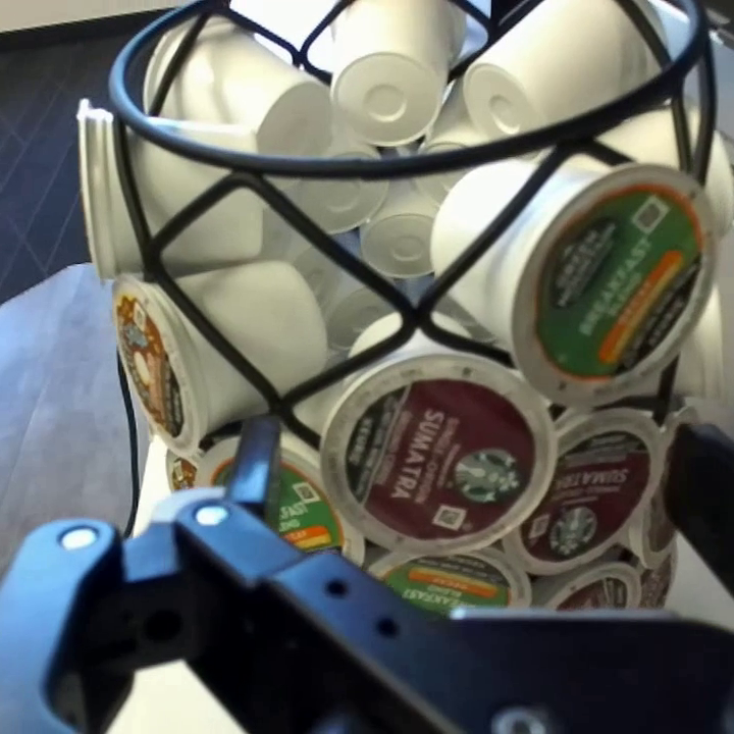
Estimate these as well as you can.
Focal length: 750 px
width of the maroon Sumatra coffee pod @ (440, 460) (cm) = 5.1
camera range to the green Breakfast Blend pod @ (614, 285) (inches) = 5.9
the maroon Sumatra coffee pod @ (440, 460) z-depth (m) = 0.162
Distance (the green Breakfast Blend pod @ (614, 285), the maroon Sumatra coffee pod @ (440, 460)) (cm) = 5.1
